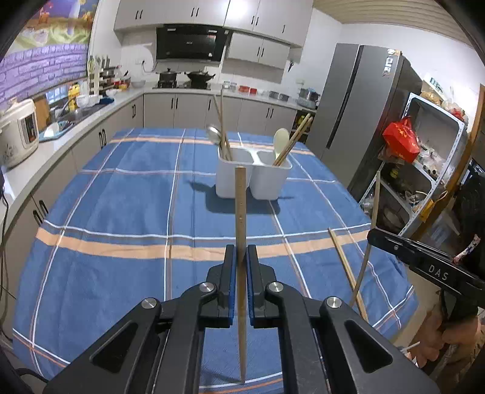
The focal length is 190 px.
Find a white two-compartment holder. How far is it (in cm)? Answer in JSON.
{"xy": [265, 178], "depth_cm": 38.6}
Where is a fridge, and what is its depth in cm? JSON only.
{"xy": [369, 84], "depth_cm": 109.4}
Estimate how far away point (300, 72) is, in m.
2.335
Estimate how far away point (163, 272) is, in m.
0.247
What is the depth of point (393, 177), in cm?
132.6
